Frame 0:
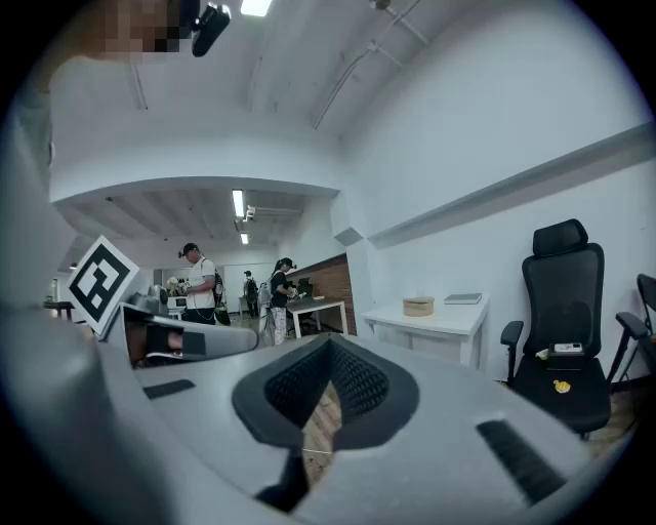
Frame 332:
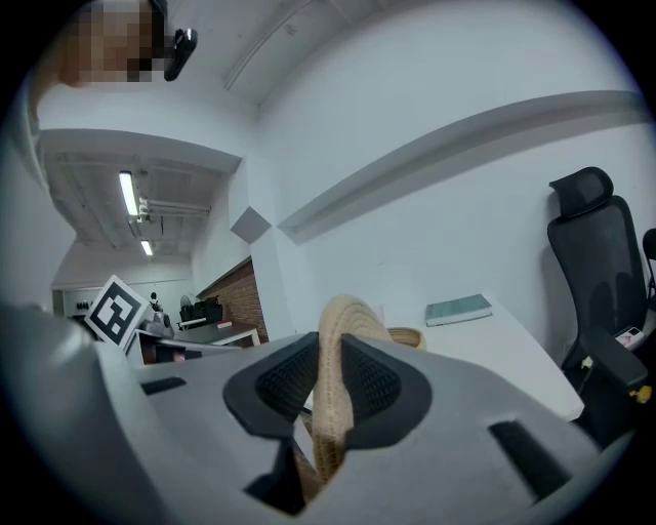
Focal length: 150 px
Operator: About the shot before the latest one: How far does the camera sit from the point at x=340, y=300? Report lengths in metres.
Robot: 2.33
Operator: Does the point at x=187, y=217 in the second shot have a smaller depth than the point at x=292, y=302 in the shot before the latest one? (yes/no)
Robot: no
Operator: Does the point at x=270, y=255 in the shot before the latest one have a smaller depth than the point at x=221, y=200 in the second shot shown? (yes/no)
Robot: no
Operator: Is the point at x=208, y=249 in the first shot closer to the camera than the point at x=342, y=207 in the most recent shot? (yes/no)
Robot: no
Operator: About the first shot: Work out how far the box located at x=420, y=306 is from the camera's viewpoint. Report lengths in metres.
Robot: 0.86
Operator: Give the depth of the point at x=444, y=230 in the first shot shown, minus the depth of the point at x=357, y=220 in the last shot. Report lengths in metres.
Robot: 0.23
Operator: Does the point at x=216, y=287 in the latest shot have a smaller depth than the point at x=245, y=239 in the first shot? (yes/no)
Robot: yes
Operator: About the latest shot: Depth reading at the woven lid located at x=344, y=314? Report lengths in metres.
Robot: 0.12
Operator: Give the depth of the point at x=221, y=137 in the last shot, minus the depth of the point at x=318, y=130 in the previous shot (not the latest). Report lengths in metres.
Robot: -0.91
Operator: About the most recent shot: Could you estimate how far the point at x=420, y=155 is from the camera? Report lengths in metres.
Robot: 0.60
